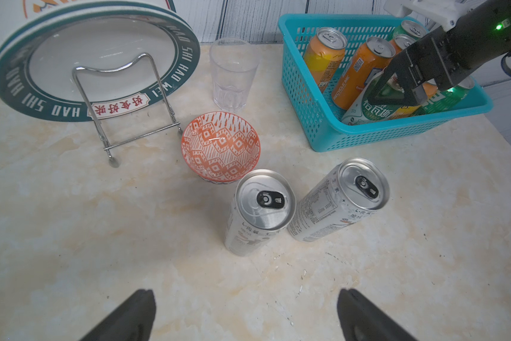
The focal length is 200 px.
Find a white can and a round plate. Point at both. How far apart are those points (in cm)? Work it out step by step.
White can: at (349, 195), depth ≈ 18.7 cm
Round plate: at (95, 34), depth ≈ 17.9 cm
Difference across the image ≈ 26.8 cm
Depth difference = 18.7 - 17.9 = 0.8 cm
Total distance = √(difference across the image² + depth difference²) = √(26.8² + 0.8²) = 26.8 cm
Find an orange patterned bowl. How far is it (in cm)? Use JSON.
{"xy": [220, 140], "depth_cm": 33.6}
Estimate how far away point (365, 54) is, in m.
0.339
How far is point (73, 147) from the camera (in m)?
0.309
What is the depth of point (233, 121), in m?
0.319
